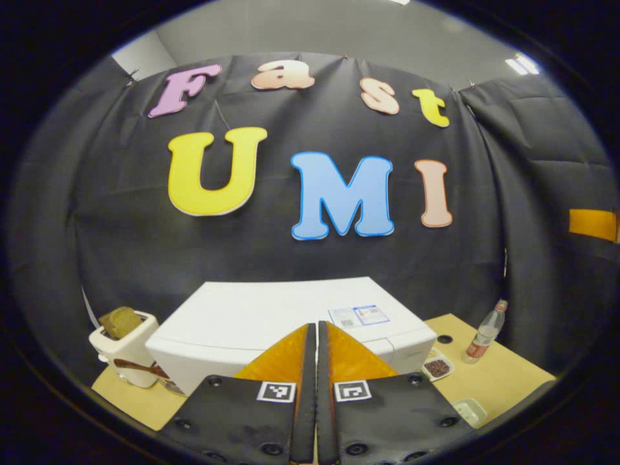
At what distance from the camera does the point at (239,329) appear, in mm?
Around 268 mm
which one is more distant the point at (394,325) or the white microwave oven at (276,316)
The white microwave oven at (276,316)
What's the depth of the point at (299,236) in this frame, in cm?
Around 65.1 cm
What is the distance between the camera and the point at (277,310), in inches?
Around 13.2 in
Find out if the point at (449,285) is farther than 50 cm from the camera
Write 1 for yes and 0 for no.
1
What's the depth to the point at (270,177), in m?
Around 0.633 m
